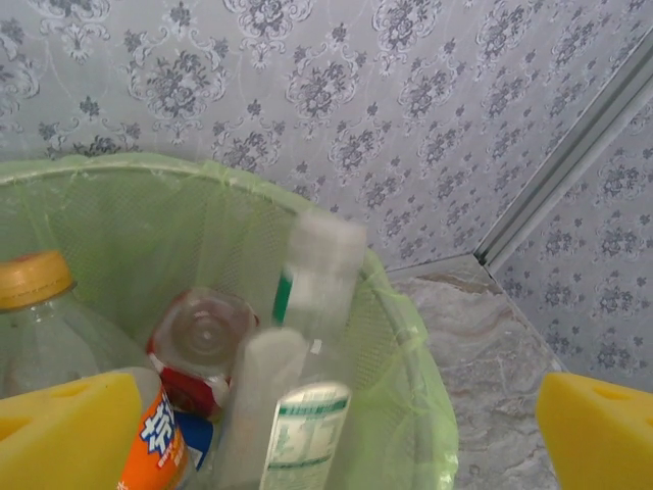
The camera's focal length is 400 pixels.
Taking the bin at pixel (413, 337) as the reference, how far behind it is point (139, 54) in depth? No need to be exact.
2 inches.
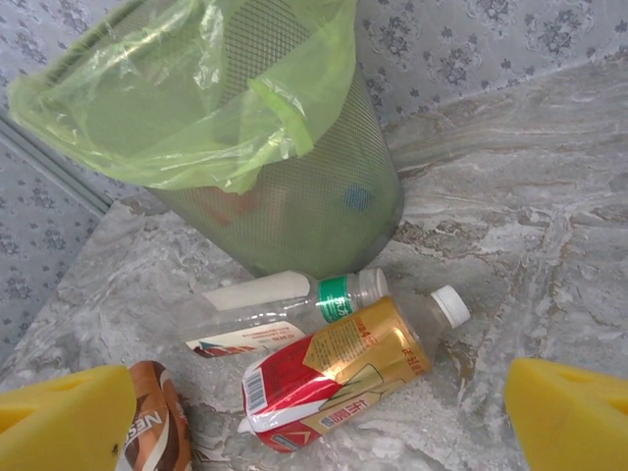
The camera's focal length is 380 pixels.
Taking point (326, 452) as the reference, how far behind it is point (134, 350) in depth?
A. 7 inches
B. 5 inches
A
